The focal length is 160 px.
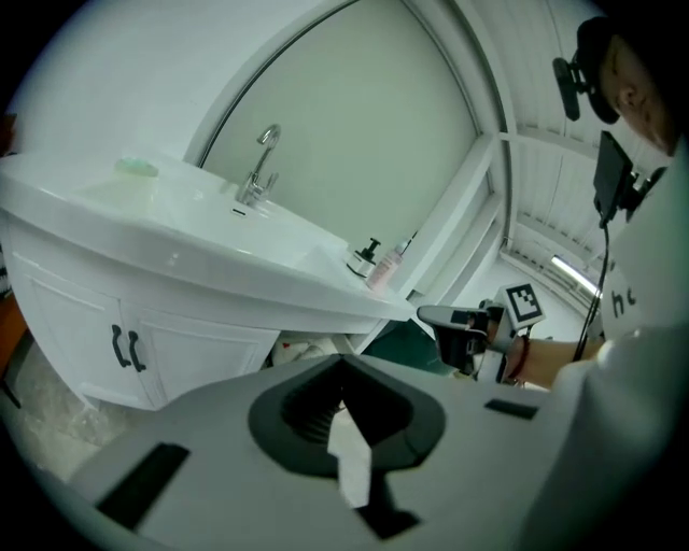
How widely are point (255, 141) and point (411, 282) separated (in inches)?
61.32

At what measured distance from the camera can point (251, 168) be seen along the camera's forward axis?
0.613 metres

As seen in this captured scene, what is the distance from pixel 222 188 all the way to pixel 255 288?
1.638ft

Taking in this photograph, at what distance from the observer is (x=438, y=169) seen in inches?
44.81

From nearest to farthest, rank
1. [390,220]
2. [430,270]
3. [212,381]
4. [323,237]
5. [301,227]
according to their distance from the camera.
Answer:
[212,381], [301,227], [323,237], [390,220], [430,270]

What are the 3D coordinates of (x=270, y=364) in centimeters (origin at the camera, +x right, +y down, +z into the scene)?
(-18.0, 22.0, 35.7)

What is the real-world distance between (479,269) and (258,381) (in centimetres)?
334.1

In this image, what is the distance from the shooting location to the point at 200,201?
0.331m

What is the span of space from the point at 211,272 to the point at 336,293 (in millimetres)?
182

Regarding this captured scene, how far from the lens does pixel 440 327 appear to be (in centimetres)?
21.9

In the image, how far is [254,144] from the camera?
1.837 ft

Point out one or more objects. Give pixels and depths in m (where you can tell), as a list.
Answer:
- white counter (194, 253): 0.135 m
- faucet (258, 161)
- pink bottle (387, 265): 0.472 m

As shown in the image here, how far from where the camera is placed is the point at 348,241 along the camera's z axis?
1.126 metres

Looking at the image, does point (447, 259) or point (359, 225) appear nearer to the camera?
point (359, 225)

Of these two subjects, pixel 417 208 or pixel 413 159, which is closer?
pixel 413 159

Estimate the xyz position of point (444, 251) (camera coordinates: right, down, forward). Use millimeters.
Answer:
(1297, -321, 1867)

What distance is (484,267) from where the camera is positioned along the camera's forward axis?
2438 millimetres

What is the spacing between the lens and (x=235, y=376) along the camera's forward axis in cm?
31.9
